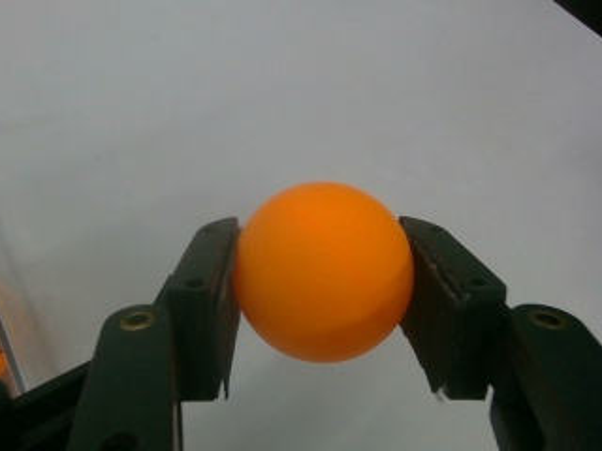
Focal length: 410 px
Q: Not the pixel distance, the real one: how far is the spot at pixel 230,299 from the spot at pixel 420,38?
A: Roughly 33.8cm in a straight line.
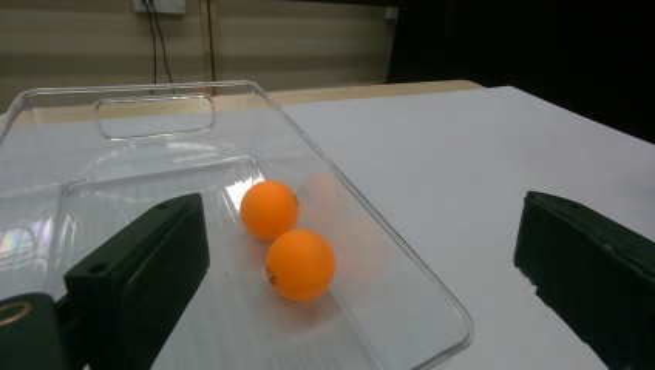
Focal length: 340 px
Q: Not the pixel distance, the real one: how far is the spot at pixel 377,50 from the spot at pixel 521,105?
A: Roughly 136.7cm in a straight line.
